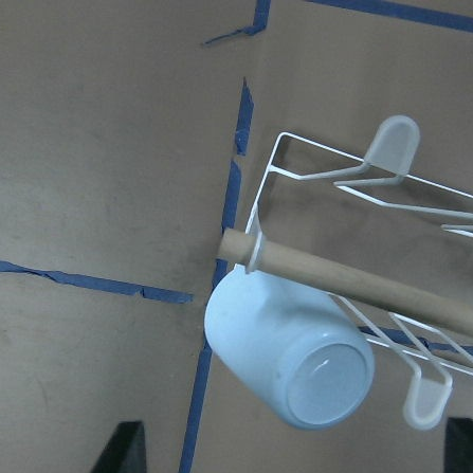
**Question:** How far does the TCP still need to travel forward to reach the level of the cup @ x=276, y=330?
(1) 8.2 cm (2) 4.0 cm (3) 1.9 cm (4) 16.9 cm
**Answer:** 1

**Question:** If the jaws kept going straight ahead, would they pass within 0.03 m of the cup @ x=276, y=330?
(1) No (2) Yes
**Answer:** 2

